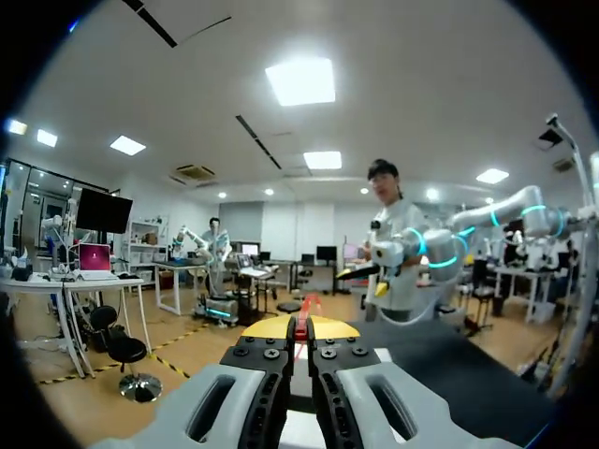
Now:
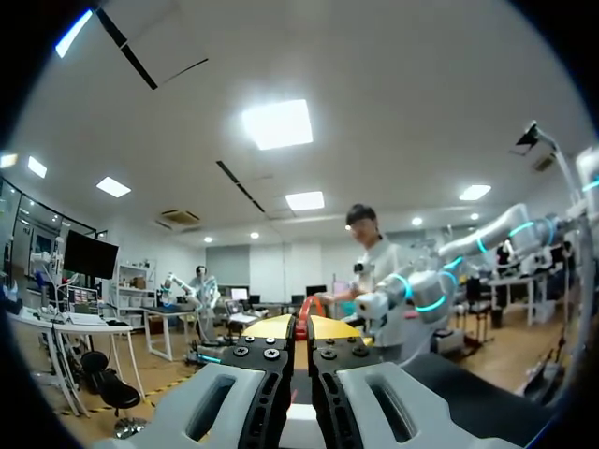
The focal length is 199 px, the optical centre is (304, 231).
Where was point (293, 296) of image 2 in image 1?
[303, 255]
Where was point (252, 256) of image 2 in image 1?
[265, 213]
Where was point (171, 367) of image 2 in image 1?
[179, 321]
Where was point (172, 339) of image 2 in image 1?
[181, 293]
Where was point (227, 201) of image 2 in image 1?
[244, 156]
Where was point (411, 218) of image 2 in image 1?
[426, 190]
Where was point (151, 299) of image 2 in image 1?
[162, 255]
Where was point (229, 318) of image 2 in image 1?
[240, 271]
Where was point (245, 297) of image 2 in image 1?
[256, 253]
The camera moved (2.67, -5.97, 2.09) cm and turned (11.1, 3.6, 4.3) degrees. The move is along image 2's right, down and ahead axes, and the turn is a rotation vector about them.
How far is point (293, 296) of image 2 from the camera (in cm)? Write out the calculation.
Same point in image 1: (303, 255)
Lens distortion: small
With the camera's turn undone = (303, 255) rotated by (-11.1, -3.6, -4.3) degrees = (294, 296)
Disparity in x = 294 - 293 = 1 px, too small to triangulate
Estimated depth ~ 463.8 cm
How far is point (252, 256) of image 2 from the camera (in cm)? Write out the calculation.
Same point in image 1: (265, 213)
Lens distortion: small
With the camera's turn undone = (265, 213) rotated by (-11.1, -3.6, -4.3) degrees = (252, 255)
Disparity in y = 255 - 256 = -1 px, too small to triangulate
Estimated depth ~ 522.2 cm
